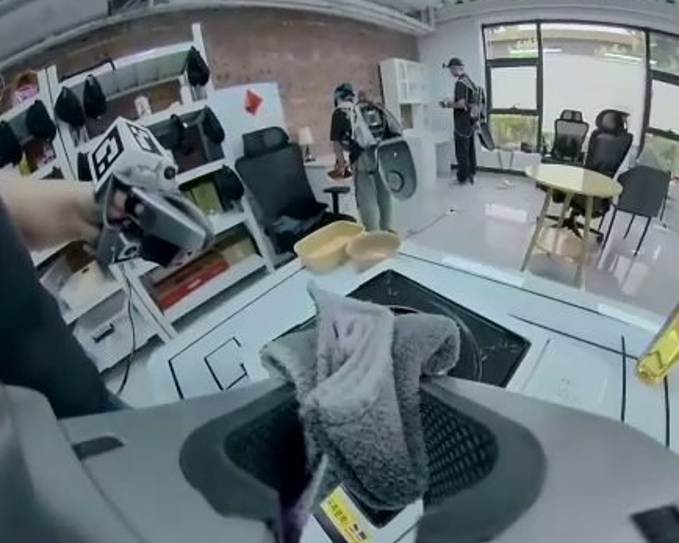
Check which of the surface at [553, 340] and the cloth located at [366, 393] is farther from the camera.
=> the surface at [553, 340]
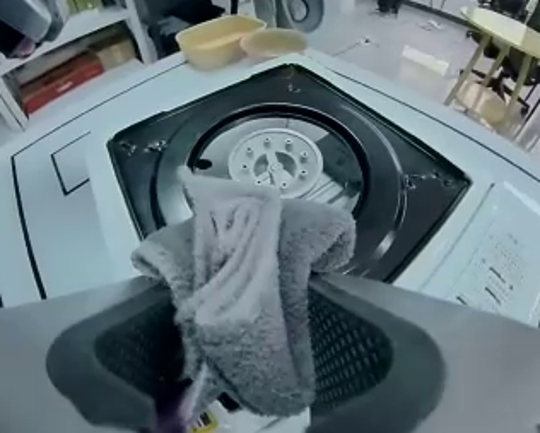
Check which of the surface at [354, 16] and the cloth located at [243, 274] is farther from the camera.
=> the surface at [354, 16]
